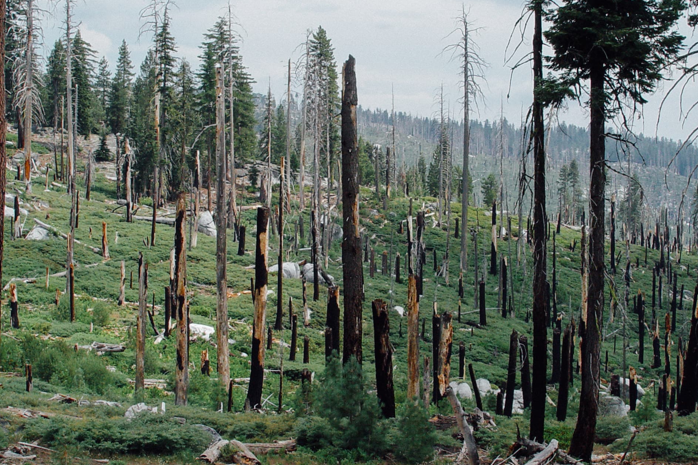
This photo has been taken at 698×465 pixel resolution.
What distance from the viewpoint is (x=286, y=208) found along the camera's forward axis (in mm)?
47958

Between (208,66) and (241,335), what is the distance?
23.9 meters

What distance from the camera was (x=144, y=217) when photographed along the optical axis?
4740cm

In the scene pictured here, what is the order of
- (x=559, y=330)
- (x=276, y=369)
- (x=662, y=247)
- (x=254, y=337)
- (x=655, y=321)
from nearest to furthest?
(x=254, y=337) < (x=276, y=369) < (x=559, y=330) < (x=655, y=321) < (x=662, y=247)

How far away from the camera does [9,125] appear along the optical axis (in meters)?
68.8

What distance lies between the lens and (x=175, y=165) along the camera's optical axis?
162 feet

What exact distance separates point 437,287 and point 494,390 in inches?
604

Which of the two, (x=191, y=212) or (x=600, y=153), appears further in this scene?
(x=191, y=212)

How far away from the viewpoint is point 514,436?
12.8 meters

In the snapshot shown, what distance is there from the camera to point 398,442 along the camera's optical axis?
1047 cm

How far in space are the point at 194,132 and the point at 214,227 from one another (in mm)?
7602

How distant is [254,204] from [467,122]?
929 inches

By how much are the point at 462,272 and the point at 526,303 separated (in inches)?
246

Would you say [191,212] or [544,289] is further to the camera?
[191,212]

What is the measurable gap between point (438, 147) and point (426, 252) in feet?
78.5

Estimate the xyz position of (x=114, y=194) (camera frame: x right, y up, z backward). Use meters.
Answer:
(-21.41, 3.59, -54.70)

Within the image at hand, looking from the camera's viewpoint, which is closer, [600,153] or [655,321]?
[600,153]

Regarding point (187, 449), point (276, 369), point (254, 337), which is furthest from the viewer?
point (276, 369)

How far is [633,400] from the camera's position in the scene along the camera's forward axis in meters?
27.2

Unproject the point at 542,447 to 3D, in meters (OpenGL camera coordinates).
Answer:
(3.58, -3.97, -10.69)

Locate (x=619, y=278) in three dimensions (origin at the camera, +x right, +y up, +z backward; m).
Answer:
(25.81, -4.36, -53.93)

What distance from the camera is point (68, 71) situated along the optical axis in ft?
116

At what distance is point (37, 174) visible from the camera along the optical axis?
53.4 meters
